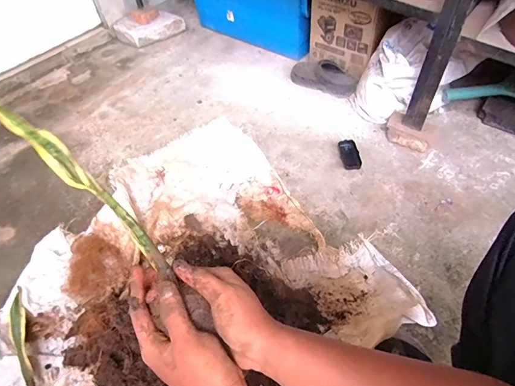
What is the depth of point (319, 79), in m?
1.24
